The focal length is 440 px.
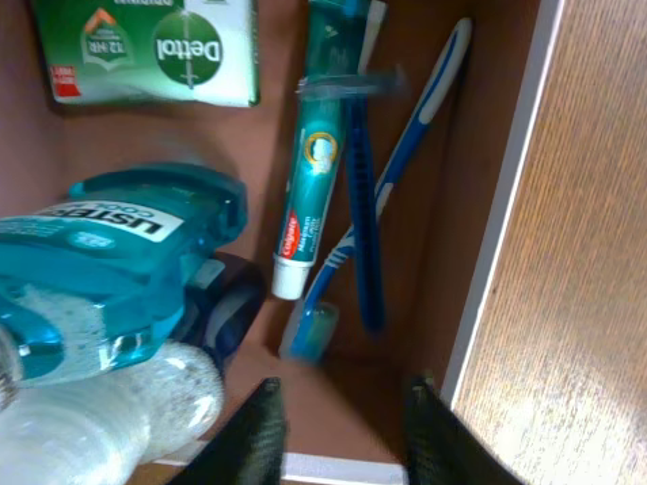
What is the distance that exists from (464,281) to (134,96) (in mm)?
158

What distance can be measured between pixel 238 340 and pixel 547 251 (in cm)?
16.9

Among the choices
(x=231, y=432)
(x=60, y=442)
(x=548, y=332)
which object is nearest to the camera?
(x=231, y=432)

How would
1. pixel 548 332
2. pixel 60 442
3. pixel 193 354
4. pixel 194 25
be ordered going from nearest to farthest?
pixel 60 442 < pixel 193 354 < pixel 194 25 < pixel 548 332

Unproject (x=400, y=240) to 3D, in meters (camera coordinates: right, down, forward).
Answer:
(0.041, -0.001, 0.233)

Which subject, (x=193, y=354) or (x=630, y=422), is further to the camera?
(x=630, y=422)

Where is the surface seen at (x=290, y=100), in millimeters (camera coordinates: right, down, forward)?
(-15, -68, 213)

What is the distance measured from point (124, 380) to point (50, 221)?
2.09 inches

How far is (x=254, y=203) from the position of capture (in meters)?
0.232

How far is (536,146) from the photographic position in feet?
0.710

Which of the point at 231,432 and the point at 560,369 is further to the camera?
the point at 560,369

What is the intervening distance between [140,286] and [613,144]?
22.6cm

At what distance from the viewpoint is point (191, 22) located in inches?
7.04

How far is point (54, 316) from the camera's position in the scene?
104 millimetres

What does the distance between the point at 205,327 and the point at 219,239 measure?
1.65 inches

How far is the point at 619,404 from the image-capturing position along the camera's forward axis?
26.4 cm

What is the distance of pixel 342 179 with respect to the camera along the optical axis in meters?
0.224

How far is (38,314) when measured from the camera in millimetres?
103

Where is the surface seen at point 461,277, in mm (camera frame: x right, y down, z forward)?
(52, 13, 164)

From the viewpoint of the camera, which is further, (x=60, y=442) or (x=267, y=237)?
(x=267, y=237)

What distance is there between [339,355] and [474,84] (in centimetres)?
16.1

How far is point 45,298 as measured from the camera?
104mm

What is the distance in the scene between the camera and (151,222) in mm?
148
